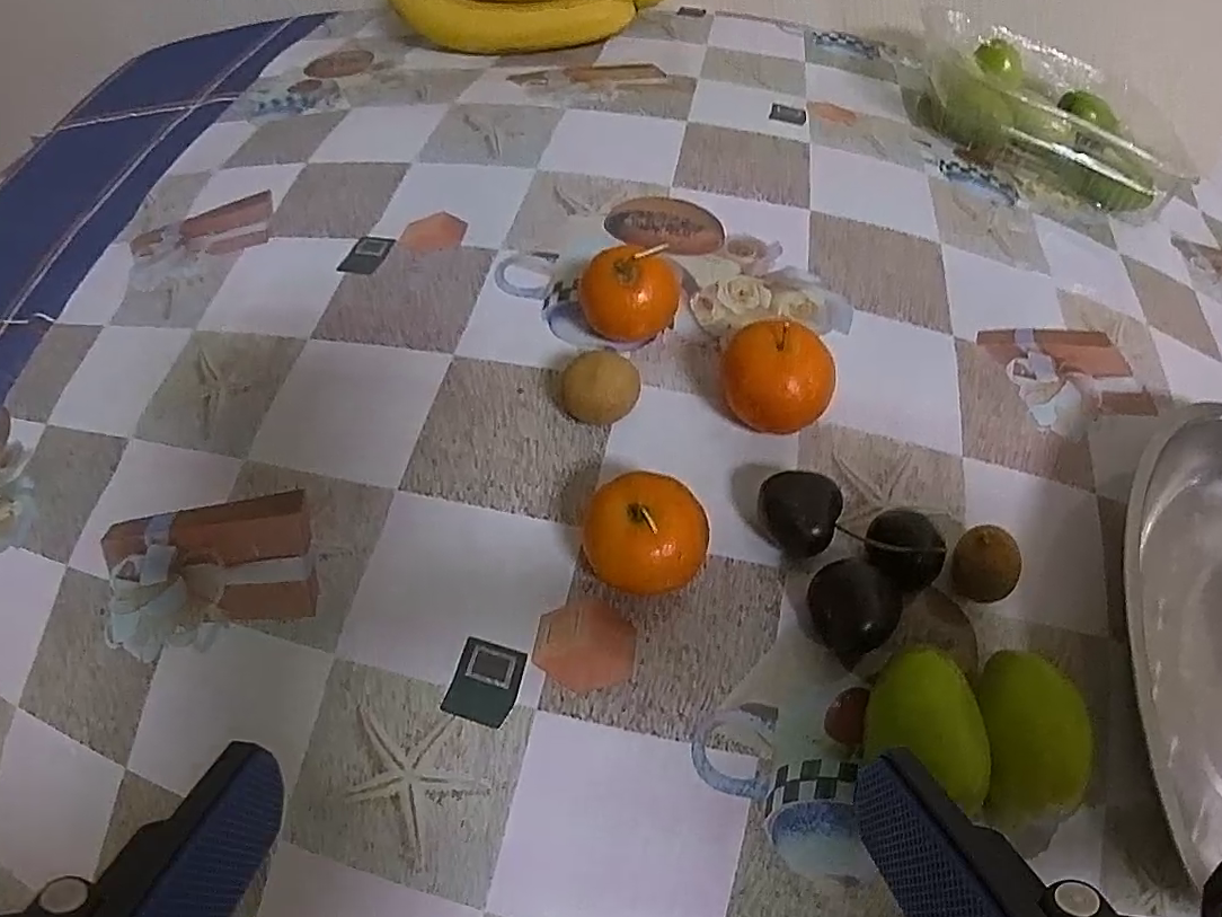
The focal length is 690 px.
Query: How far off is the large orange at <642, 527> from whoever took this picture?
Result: roughly 19.3 centimeters
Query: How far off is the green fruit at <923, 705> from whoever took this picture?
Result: roughly 16.5 centimeters
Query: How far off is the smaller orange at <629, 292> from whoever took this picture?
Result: roughly 23.4 centimeters
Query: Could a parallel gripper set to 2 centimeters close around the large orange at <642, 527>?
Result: no
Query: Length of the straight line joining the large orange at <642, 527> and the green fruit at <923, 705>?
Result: roughly 9.3 centimeters
